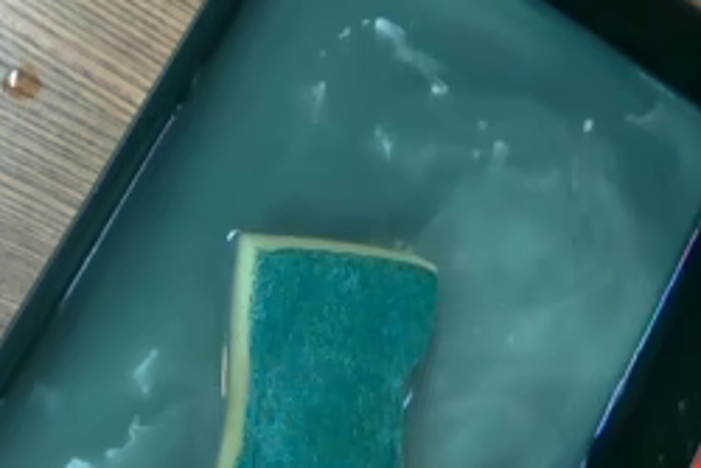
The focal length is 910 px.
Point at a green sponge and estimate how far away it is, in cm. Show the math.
Position in the image: (332, 315)
Endpoints: (228, 404), (403, 426)
Apparent span = √((403 - 228)² + (426 - 404)²) = 176 px
Actual span ≈ 4.9 cm
Distance = focal length · actual span / apparent span = 910 · 4.9 / 176 = 25.3 cm
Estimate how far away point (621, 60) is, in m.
0.306
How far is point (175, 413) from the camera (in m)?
0.266
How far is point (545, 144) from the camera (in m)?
0.298
